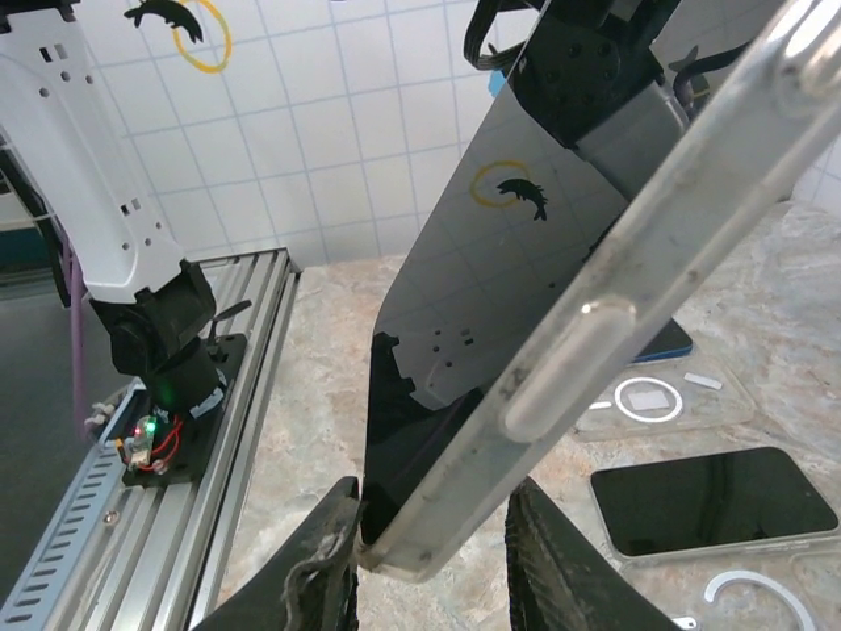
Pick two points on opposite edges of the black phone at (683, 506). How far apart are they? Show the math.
True span ≈ 14.5 cm
Edge pixels: (604, 517), (815, 488)
Apparent span = sqrt((815 - 604)^2 + (517 - 488)^2) = 213 px
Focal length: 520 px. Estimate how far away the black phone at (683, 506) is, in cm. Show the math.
Depth = focal length * true span / apparent span = 520 * 14.5 / 213 = 35.4 cm
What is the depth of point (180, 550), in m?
0.38
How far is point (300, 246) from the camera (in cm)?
77.0
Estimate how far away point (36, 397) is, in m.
0.56
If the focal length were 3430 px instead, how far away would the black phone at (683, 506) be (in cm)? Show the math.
Depth = focal length * true span / apparent span = 3430 * 14.5 / 213 = 233.5 cm
